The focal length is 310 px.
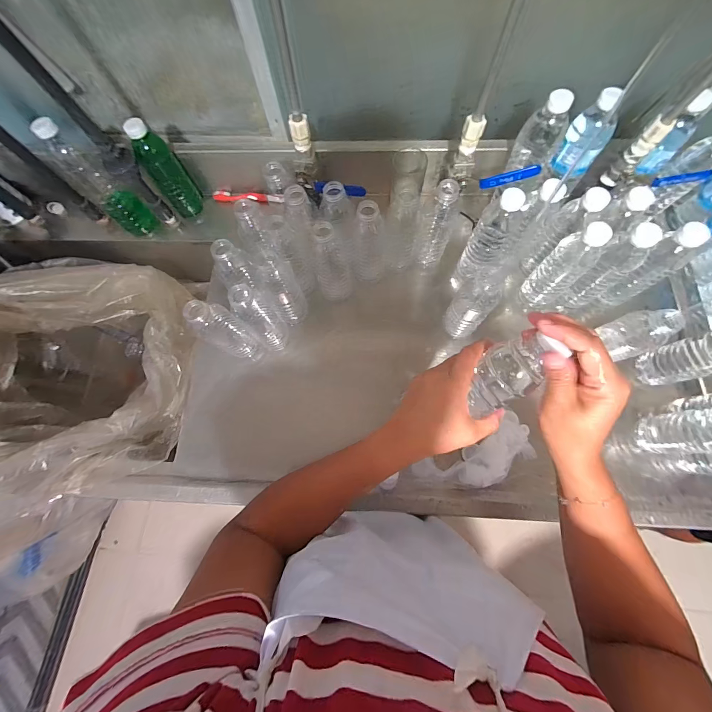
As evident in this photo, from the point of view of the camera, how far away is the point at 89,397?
0.94m

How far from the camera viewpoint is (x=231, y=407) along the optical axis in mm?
559

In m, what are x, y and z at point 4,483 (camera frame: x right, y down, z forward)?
(-0.574, 0.208, 0.513)

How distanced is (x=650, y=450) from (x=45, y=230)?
1.23m

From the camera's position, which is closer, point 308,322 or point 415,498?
point 415,498

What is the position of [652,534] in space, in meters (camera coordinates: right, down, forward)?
(1.108, 0.668, 1.177)

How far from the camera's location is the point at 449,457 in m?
0.51

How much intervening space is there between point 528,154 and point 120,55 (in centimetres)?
74.2

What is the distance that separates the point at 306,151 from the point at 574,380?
475 millimetres

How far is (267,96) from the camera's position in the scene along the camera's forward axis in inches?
22.09

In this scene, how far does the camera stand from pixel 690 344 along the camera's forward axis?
446 millimetres

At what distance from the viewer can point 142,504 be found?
1.31 meters

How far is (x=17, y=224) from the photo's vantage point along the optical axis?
69.5 cm

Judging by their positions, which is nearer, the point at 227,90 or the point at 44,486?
the point at 44,486

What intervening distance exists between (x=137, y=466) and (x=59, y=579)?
1142mm

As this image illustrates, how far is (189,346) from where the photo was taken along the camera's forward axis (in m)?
0.64

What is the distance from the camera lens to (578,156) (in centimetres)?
49.1

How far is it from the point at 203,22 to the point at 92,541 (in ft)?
5.31

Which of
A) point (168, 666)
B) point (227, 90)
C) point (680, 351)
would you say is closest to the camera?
point (168, 666)

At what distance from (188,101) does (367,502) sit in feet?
2.71

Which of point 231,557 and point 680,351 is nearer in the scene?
point 231,557

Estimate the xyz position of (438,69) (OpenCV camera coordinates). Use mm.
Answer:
(143, -496, 545)

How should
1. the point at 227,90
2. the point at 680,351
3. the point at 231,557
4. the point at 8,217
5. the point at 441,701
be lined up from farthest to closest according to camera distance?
the point at 8,217
the point at 227,90
the point at 680,351
the point at 231,557
the point at 441,701
